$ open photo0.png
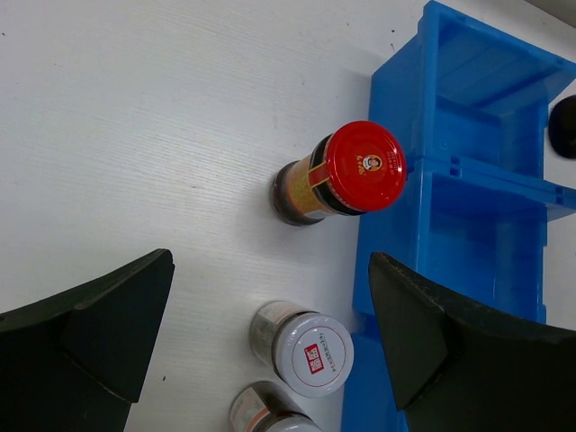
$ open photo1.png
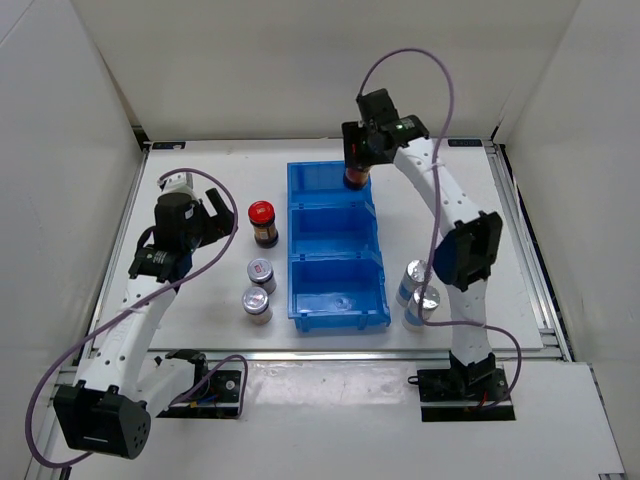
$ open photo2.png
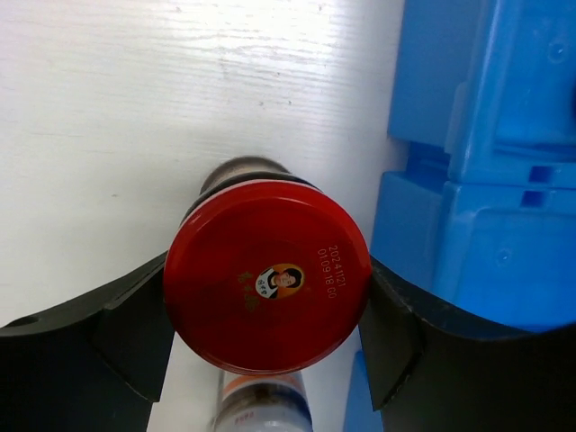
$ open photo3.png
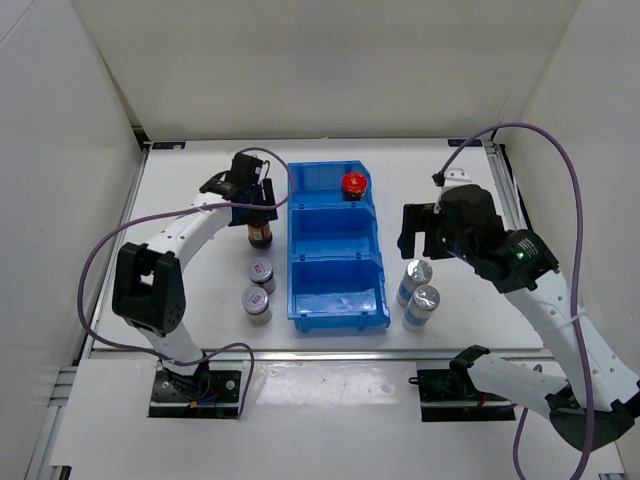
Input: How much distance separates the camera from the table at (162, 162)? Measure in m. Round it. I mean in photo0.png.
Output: 0.33
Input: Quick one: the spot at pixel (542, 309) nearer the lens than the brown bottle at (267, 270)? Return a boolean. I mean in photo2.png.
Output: False
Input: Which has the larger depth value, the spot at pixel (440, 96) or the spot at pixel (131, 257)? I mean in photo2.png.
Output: spot at pixel (131, 257)
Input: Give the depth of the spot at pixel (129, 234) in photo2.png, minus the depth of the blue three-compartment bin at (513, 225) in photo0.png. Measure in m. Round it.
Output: -0.19
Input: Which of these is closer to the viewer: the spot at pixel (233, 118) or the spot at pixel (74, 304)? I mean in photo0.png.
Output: spot at pixel (74, 304)
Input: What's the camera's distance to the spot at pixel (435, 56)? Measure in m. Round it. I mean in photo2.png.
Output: 0.17
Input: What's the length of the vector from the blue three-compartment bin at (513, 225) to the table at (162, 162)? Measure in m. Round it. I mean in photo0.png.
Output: 0.42
